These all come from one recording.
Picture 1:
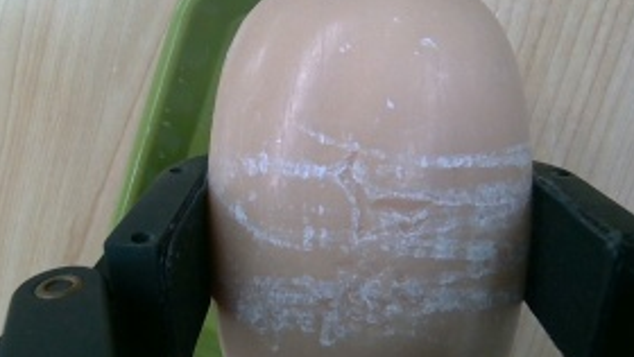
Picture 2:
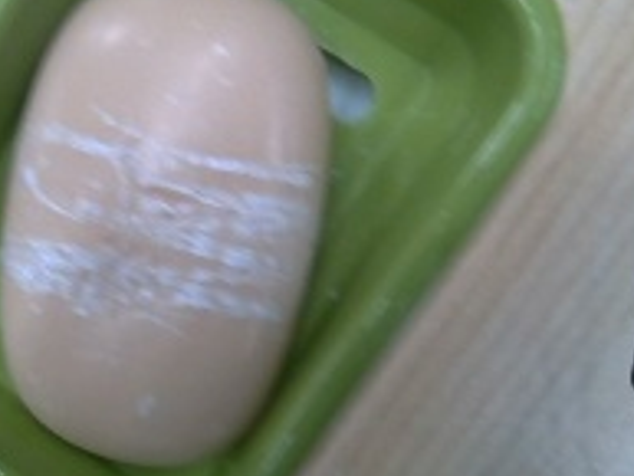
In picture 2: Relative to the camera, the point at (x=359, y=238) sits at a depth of 0.137 m.
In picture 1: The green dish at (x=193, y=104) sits 0.155 m from the camera.
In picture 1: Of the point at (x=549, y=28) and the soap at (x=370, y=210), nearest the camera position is the soap at (x=370, y=210).
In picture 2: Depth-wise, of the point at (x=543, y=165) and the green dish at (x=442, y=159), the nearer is the green dish at (x=442, y=159).
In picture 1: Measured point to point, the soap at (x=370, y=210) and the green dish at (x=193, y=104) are 0.105 m apart.
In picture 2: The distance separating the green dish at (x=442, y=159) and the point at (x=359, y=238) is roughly 0.021 m.
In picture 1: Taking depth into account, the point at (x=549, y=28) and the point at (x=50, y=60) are 0.187 m apart.
